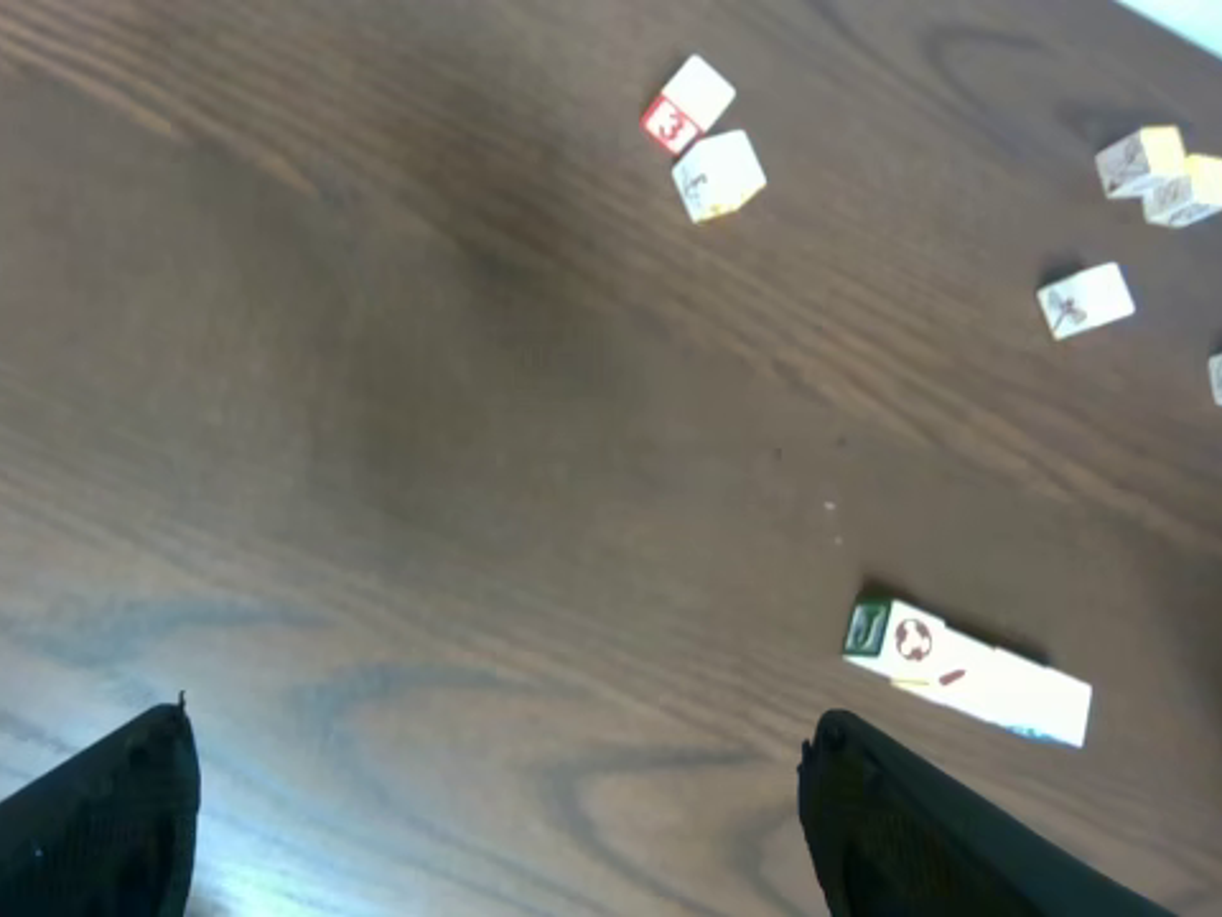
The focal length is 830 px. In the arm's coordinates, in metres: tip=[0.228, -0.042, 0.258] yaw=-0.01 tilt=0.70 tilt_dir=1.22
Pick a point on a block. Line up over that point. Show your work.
Block: at (691, 103)
Spot straight below the gripper: (327, 658)
Gap right in the picture ≈ 0.159 m
Gap up in the picture ≈ 0.266 m
Picture right, in the arm's axes = (cos(yaw), sin(yaw)) = (cos(-0.01), sin(-0.01)) = (1.000, -0.010)
Picture up, in the arm's axes = (-sin(yaw), cos(yaw)) = (0.010, 1.000)
Move = gap right * picture right + gap up * picture up = 0.159 * (1.000, -0.010) + 0.266 * (0.010, 1.000) = (0.162, 0.264) m
Target = tip + move = (0.228, -0.042) + (0.162, 0.264) = (0.390, 0.222) m
Distance to move = sqrt(0.162^2 + 0.264^2) = 0.310 m
Lined up before the move (within 0.02 m)? 0.310 >= 0.02, so no
